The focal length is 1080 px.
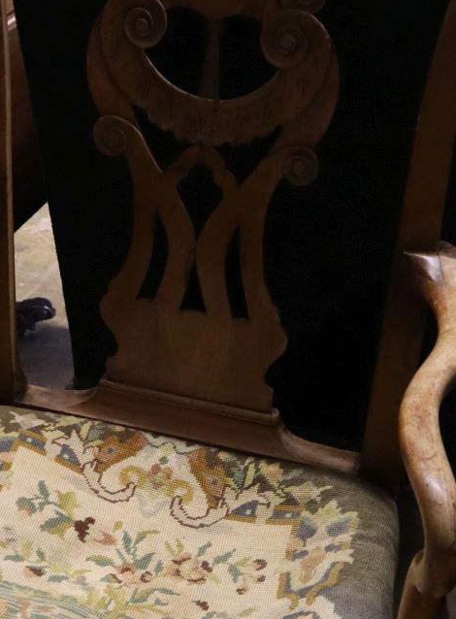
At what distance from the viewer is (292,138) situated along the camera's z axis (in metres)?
1.07

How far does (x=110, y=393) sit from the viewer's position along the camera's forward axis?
1.20 metres

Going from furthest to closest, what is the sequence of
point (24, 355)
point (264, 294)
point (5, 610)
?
point (24, 355)
point (264, 294)
point (5, 610)

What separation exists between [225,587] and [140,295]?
38cm

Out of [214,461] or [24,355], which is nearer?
[214,461]

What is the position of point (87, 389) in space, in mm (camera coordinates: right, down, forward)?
(-172, 98, 1315)

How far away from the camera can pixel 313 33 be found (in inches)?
40.4

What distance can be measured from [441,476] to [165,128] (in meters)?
0.49

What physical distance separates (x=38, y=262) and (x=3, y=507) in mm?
1439

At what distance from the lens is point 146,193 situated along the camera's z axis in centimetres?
111

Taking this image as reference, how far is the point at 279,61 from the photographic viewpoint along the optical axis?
1.04 metres

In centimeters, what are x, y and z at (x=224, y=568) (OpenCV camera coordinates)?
(0, 25, 102)

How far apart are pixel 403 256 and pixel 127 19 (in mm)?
343

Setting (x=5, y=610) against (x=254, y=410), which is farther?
(x=254, y=410)

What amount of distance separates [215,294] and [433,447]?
40cm

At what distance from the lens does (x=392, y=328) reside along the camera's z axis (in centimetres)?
106

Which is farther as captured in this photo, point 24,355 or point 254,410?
point 24,355

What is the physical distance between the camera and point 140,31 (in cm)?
106

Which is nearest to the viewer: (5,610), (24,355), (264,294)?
(5,610)

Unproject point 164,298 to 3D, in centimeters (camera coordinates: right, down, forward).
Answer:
(-7, -1, 115)

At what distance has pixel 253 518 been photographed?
1.07 meters

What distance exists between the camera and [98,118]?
1155 millimetres

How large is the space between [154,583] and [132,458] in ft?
0.56
